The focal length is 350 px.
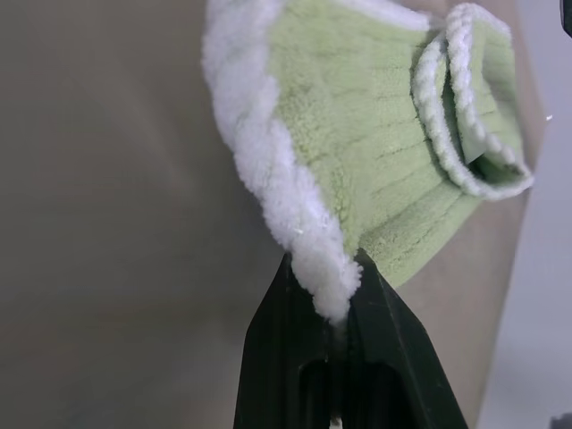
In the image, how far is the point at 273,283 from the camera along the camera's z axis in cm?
6.9

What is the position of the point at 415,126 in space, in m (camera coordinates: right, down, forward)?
(0.053, -0.037, 0.144)

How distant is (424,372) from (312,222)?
32mm

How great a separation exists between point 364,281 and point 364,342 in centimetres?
1.3

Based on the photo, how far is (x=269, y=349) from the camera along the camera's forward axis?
0.059 meters

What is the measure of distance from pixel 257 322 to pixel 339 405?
2.2 cm

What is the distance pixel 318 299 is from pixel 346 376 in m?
0.015

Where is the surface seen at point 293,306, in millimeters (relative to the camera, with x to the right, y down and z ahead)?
(1, 16, 64)

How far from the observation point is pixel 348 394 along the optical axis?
64 mm

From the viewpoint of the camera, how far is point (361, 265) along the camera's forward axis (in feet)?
0.231

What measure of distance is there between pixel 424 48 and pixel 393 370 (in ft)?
0.462

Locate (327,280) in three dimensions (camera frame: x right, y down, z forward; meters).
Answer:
(0.008, 0.012, 0.066)

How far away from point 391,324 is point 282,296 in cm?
2.0

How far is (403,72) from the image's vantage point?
5.59 inches

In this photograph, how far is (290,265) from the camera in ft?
0.225

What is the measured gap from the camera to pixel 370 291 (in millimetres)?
68

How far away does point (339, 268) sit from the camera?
0.067 metres

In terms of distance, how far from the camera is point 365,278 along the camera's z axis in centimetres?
6.9
